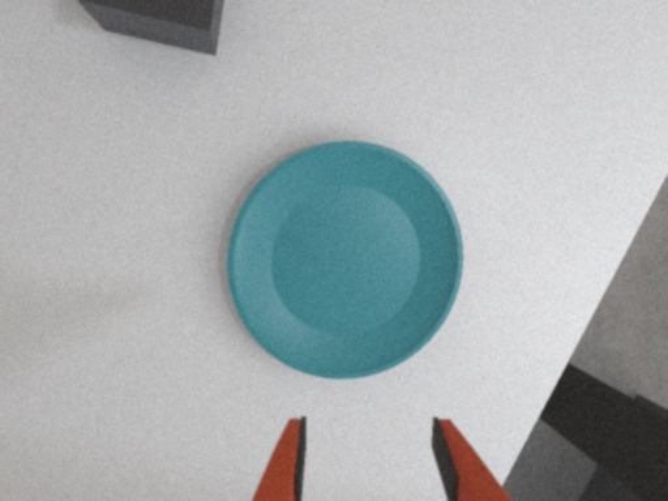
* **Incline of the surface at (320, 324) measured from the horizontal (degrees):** 1°
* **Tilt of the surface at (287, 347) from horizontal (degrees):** 24°
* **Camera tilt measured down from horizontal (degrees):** 77°
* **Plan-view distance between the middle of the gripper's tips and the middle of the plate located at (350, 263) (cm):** 4.3 centimetres
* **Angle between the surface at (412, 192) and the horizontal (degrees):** 19°
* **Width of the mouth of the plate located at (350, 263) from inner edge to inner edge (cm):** 17.0 centimetres
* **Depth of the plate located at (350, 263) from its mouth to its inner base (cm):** 1.1 centimetres
